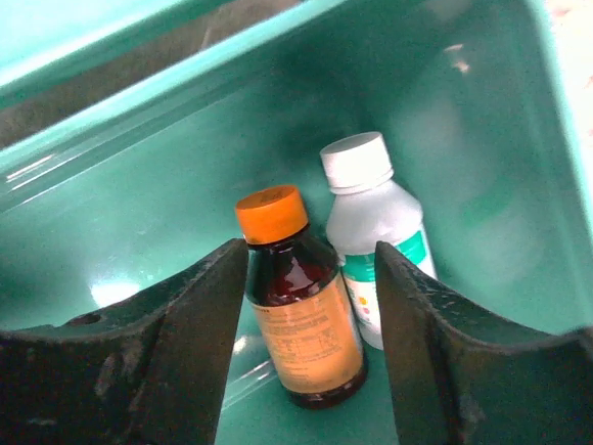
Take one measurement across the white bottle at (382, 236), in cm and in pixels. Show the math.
Physical span ~ 3.9 cm
Opposite edges: (338, 252), (422, 222)
Apparent span = sqrt((422 - 338)**2 + (252 - 222)**2) = 89 px
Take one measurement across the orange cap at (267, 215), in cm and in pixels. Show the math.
Physical span ~ 2.7 cm
Opposite edges: (240, 225), (302, 204)
Apparent span = sqrt((302 - 240)**2 + (225 - 204)**2) = 65 px
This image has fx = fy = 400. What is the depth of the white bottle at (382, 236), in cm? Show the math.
Depth = focal length * physical span / apparent span = 400 * 3.9 / 89 = 17.5 cm
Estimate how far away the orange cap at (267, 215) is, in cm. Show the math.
Depth = focal length * physical span / apparent span = 400 * 2.7 / 65 = 16.6 cm
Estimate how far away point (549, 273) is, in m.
0.121
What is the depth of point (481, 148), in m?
0.121
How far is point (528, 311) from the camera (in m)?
0.144
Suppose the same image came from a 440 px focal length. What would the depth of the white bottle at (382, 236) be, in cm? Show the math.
Depth = focal length * physical span / apparent span = 440 * 3.9 / 89 = 19.3 cm
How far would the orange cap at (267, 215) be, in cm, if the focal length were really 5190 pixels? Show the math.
Depth = focal length * physical span / apparent span = 5190 * 2.7 / 65 = 215.6 cm
